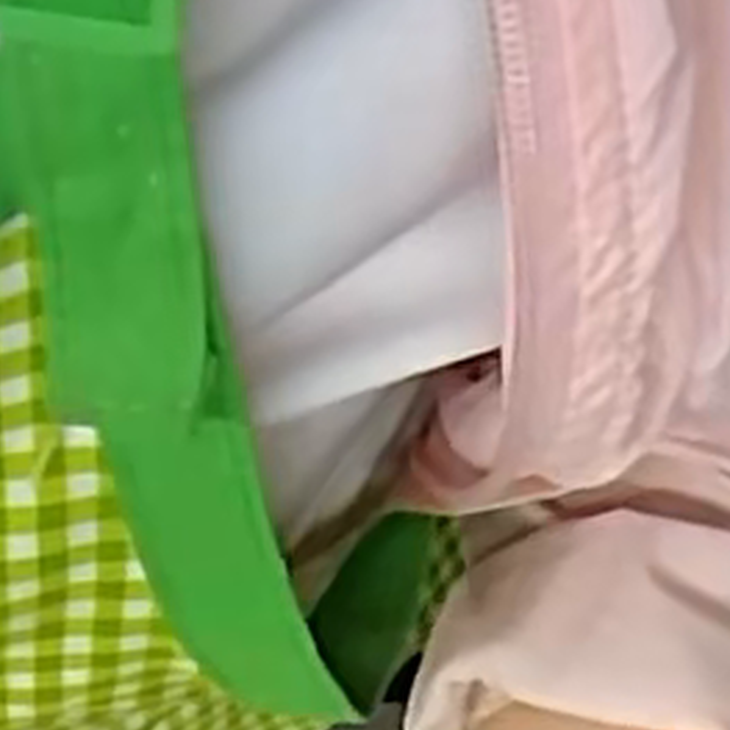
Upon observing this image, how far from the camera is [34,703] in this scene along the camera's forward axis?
0.938ft

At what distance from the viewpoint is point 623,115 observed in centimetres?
19.9

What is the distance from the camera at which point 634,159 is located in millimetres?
202

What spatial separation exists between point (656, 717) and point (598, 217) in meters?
0.160

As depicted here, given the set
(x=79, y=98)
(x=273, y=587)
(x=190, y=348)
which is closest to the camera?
(x=79, y=98)

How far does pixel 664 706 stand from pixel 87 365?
15.8cm

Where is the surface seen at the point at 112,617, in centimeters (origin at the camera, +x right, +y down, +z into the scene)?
(-4.1, 4.1, 27.1)

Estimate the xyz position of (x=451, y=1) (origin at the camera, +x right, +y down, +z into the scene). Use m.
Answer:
(0.011, -0.047, 0.215)

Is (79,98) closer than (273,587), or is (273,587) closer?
(79,98)

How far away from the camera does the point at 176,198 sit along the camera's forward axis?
0.212 m

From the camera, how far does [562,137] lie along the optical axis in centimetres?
19.8

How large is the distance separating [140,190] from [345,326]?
63 millimetres

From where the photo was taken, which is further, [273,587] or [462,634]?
[462,634]

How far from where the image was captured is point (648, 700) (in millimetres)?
335

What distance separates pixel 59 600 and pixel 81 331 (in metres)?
0.059

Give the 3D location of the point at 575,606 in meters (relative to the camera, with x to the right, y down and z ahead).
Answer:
(0.043, 0.050, 0.350)

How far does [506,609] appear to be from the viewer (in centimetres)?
36.2

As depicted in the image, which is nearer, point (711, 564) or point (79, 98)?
point (79, 98)

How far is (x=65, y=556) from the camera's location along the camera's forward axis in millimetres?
257

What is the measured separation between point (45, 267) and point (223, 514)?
5.1 cm

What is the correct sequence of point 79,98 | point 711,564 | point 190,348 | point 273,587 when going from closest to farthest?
point 79,98, point 190,348, point 273,587, point 711,564

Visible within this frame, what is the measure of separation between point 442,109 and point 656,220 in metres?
0.033

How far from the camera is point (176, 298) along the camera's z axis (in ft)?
0.727
